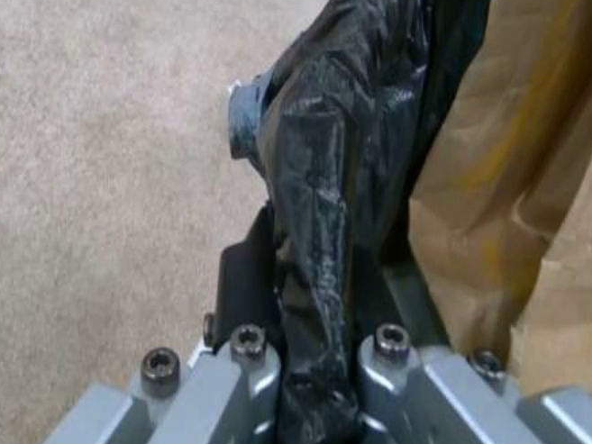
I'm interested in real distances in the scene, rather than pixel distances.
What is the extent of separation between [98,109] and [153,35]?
201 mm

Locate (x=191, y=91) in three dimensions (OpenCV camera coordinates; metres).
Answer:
(-0.180, -0.168, 0.744)

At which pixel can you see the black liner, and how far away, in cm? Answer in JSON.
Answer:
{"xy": [341, 140], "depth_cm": 10.8}

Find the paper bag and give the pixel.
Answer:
[576, 185]

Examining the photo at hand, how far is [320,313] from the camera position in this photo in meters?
0.095

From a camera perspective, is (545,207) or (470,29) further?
(545,207)

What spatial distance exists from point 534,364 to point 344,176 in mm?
121

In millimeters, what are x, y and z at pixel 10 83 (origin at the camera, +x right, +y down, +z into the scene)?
(-416, -152, 601)

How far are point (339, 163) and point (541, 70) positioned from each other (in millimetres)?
88

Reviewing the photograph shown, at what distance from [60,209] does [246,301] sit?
505 millimetres

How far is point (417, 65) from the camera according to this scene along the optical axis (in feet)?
0.466

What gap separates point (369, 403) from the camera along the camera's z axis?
0.092m

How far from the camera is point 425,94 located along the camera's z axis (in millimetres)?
151

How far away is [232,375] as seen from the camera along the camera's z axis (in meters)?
0.081

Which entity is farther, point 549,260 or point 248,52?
point 248,52

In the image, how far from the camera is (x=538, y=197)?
0.178 metres

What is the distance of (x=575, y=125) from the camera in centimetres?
16.5

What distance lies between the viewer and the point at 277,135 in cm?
10.9

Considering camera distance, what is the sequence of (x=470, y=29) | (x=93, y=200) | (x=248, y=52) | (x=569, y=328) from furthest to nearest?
(x=248, y=52)
(x=93, y=200)
(x=569, y=328)
(x=470, y=29)
